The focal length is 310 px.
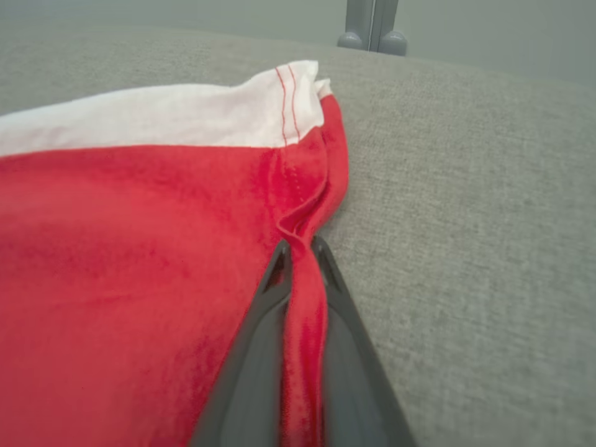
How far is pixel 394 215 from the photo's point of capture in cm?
11.0

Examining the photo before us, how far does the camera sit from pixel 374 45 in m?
0.471

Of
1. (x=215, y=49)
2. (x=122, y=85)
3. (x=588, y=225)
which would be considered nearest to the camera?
(x=588, y=225)

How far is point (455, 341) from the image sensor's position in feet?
0.282

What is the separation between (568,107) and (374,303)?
0.153 meters

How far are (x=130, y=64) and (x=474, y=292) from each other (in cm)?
21.2

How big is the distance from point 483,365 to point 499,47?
495 millimetres

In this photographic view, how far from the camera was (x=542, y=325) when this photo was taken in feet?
0.290

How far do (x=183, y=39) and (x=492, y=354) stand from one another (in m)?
0.237

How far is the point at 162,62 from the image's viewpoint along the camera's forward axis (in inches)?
7.02

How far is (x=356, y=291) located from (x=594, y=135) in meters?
0.140

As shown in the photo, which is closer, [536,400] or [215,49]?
[536,400]

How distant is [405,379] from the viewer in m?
0.081

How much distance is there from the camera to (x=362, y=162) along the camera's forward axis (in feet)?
0.409

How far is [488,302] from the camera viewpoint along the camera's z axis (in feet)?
0.303

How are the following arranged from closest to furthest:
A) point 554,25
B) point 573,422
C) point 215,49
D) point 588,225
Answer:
point 573,422, point 588,225, point 215,49, point 554,25

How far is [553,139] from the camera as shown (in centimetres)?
13.6

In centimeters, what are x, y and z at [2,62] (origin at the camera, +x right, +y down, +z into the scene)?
(-19.7, -10.8, 18.9)

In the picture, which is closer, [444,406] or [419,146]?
[444,406]

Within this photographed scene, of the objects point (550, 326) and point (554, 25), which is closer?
point (550, 326)

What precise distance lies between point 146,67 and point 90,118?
0.199 feet

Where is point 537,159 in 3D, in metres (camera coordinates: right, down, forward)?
(0.100, -0.027, 0.127)

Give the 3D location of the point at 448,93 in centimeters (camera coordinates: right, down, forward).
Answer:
(7.8, -6.8, 15.9)
